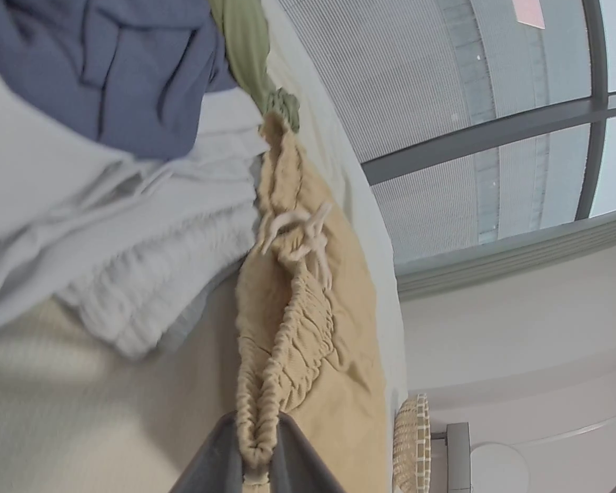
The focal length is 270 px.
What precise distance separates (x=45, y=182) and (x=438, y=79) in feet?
5.53

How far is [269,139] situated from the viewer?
23.5 cm

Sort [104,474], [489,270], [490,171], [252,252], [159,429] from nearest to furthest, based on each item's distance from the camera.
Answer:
1. [104,474]
2. [159,429]
3. [252,252]
4. [490,171]
5. [489,270]

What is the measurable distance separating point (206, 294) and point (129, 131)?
8.4 cm

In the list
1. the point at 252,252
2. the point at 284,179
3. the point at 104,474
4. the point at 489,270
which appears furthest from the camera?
the point at 489,270

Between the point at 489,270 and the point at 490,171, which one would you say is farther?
the point at 489,270

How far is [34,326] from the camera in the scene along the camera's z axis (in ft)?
0.19

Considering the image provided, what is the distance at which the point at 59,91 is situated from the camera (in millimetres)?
67

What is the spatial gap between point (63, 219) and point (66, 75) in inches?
2.34

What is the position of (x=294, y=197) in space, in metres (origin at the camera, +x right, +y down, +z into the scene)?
(-0.010, -0.039, 0.216)

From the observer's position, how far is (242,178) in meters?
0.17

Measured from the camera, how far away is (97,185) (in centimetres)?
8.2

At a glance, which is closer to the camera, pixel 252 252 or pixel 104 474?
pixel 104 474

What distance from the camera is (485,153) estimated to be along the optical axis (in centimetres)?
148.5

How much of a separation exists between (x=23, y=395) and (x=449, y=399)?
2.43 metres

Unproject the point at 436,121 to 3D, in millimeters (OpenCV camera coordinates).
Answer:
(741, -701, 1458)

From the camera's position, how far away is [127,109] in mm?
101

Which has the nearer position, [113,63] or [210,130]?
[113,63]

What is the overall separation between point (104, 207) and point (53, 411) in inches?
2.95

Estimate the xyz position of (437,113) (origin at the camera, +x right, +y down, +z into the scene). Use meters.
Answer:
(0.737, -0.736, 1.423)

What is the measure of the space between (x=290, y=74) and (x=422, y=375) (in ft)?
6.75

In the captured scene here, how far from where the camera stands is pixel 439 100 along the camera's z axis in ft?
4.49

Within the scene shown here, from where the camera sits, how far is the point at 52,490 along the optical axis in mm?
42
